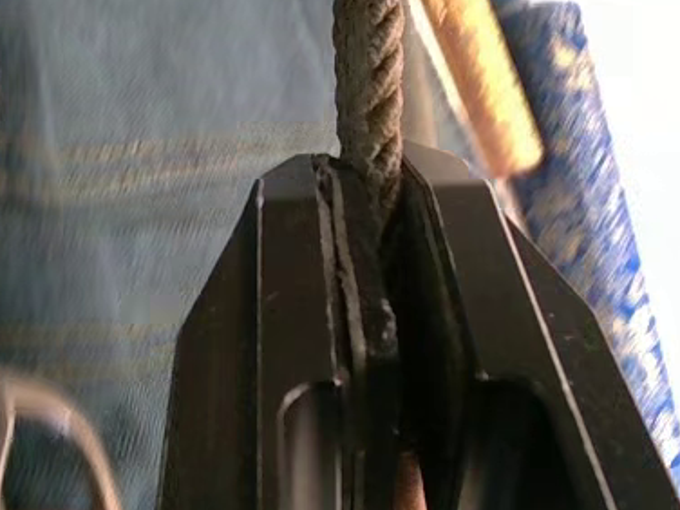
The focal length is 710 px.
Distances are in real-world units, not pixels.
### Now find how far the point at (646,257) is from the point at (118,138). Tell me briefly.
Somewhere around 51.2 centimeters.

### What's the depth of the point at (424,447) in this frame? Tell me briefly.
I'd estimate 6.8 centimeters.

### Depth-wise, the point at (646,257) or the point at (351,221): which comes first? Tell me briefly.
The nearer one is the point at (351,221).

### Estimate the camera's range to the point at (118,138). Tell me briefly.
Around 14.5 centimeters.

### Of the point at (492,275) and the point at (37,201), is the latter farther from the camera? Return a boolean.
true

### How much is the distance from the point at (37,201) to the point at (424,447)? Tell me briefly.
Roughly 8.6 centimeters in a straight line.

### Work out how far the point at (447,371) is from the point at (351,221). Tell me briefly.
That's roughly 1.9 centimeters.

